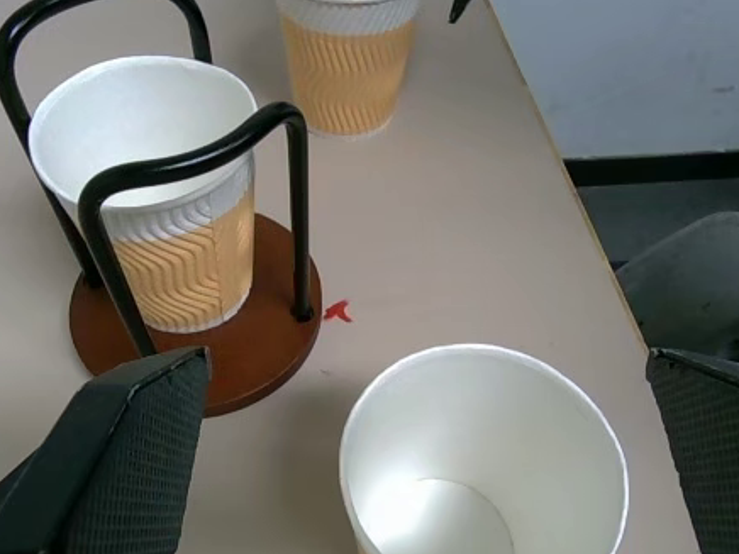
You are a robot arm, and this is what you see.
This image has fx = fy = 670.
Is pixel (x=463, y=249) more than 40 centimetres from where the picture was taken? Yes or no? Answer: No
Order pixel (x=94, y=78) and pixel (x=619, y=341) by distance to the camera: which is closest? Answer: Pixel (x=94, y=78)
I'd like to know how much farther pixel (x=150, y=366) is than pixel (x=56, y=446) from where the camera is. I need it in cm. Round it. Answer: 2 centimetres
